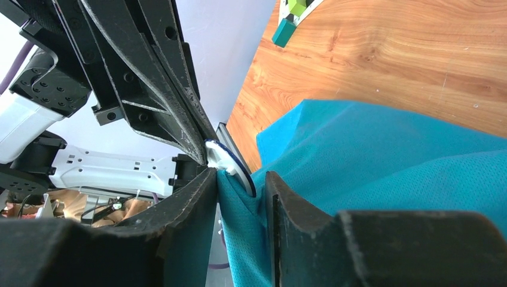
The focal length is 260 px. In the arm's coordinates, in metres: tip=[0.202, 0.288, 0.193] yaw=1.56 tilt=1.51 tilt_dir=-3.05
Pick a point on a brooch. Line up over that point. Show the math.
Brooch: at (227, 163)
Where the gripper would land: (240, 173)
Gap right in the image ≈ 0.008 m, after correcting for the viewing angle (in raw pixels, the point is left of the landing spot)
Gap up in the image ≈ 0.000 m
Image right, in the arm's axes = (cos(yaw), sin(yaw)) = (cos(1.56), sin(1.56)) = (0.011, 1.000)
Image up, in the arm's axes = (-sin(yaw), cos(yaw)) = (-1.000, 0.011)
Move = gap right * image right + gap up * image up = 0.008 * (0.011, 1.000) + 0.000 * (-1.000, 0.011) = (0.000, 0.008) m
Goal = tip + move = (0.202, 0.288) + (0.000, 0.008) = (0.202, 0.296) m
Length of the move = sqrt(0.000^2 + 0.008^2) = 0.008 m
Lined up already (within 0.02 m)? 0.008 < 0.02, so yes
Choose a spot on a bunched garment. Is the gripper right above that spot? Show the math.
Bunched garment: at (389, 162)
Where the gripper would land: (240, 173)
Gap right in the image ≈ 0.001 m
Gap up in the image ≈ 0.048 m
Image right, in the arm's axes = (cos(yaw), sin(yaw)) = (cos(1.56), sin(1.56)) = (0.011, 1.000)
Image up, in the arm's axes = (-sin(yaw), cos(yaw)) = (-1.000, 0.011)
Move = gap right * image right + gap up * image up = 0.001 * (0.011, 1.000) + 0.048 * (-1.000, 0.011) = (-0.048, 0.002) m
Goal = tip + move = (0.202, 0.288) + (-0.048, 0.002) = (0.154, 0.290) m
Length of the move = sqrt((-0.048)^2 + 0.002^2) = 0.048 m
Lined up (within 0.02 m)? 0.048 >= 0.02, so no
